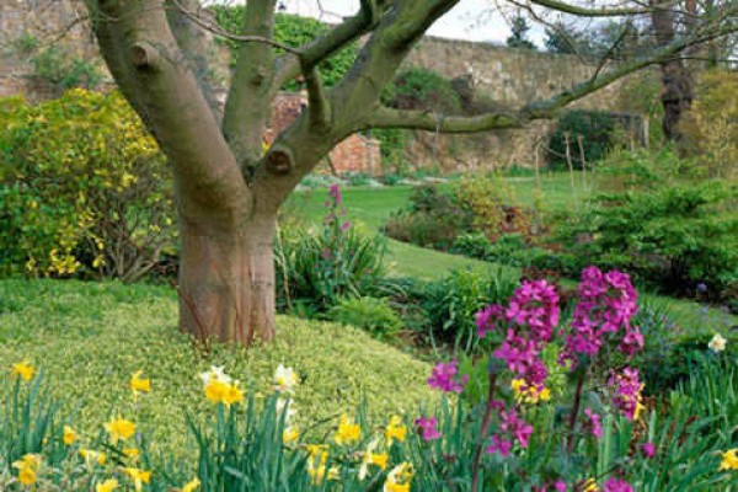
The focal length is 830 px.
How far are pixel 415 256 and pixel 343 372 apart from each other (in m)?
5.28

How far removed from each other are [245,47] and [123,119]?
9.90ft

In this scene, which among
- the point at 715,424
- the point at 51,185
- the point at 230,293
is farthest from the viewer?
the point at 51,185

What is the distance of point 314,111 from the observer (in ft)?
14.1

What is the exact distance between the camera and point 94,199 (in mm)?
7473

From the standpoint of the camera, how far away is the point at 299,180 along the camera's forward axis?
4.69m

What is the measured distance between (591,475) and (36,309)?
4547mm

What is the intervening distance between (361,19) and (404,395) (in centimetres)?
196

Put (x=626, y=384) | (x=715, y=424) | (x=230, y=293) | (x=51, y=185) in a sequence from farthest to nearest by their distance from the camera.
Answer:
(x=51, y=185)
(x=230, y=293)
(x=715, y=424)
(x=626, y=384)

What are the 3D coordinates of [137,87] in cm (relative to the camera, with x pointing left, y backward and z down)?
(109, -389, -74)

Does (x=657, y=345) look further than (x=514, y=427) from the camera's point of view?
Yes

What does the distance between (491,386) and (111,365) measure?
3019 millimetres

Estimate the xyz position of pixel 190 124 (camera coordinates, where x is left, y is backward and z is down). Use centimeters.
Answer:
(87, -404, -59)

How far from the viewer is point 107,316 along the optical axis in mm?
5719

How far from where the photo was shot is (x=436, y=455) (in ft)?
8.20

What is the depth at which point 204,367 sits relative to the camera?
14.5ft

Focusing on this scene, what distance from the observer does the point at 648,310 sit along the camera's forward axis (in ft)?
19.3

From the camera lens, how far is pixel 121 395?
411 cm

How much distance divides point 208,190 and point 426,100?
19.6m

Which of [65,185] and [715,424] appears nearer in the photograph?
[715,424]

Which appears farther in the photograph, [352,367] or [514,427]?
[352,367]

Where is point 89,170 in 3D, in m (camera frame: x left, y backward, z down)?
(2.48, -7.34, -0.67)

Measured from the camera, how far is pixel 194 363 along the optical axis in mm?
4508
